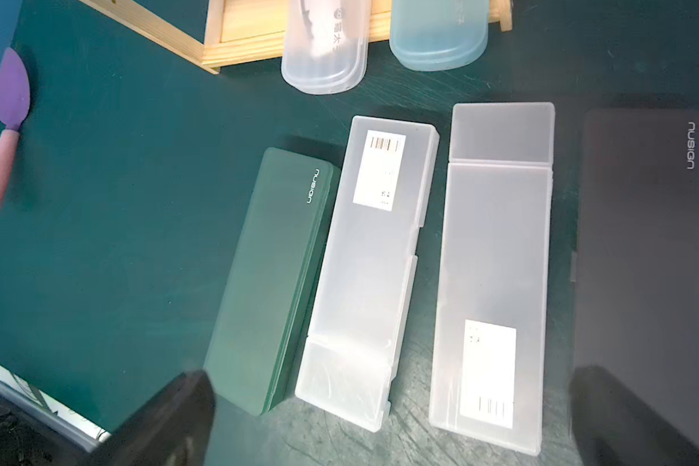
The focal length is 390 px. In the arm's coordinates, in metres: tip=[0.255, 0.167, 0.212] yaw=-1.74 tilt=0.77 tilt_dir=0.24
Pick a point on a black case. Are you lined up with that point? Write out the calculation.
Black case: pixel (643, 241)
Spot straight below the gripper: (478, 326)
Gap right in the image ≈ 0.102 m
Gap up in the image ≈ 0.051 m
Image right, in the arm's axes = (cos(yaw), sin(yaw)) = (cos(-1.74), sin(-1.74)) = (-0.168, -0.986)
Image up, in the arm's axes = (-sin(yaw), cos(yaw)) = (0.986, -0.168)
Move = gap right × image right + gap up × image up = 0.102 × (-0.168, -0.986) + 0.051 × (0.986, -0.168) = (0.033, -0.109) m
Target = tip + move = (0.255, 0.167) + (0.033, -0.109) = (0.288, 0.058) m
Length of the move = √(0.033² + (-0.109)²) = 0.114 m
Lined up (within 0.02 m)? 0.114 ≥ 0.02, so no
